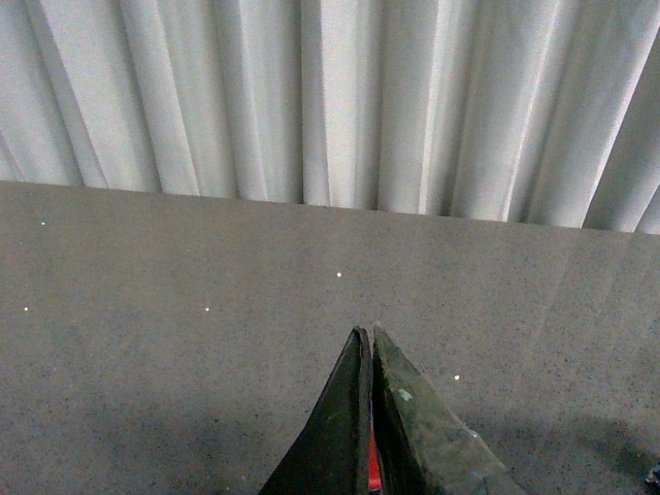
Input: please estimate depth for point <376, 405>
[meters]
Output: Approx. 0.085 meters.
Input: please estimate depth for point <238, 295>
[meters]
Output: Approx. 0.513 meters.
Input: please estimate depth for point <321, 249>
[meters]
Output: Approx. 0.610 meters.
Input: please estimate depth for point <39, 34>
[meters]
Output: Approx. 0.642 meters.
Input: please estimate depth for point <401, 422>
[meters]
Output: Approx. 0.069 meters.
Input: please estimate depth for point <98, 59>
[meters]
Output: Approx. 0.656 meters.
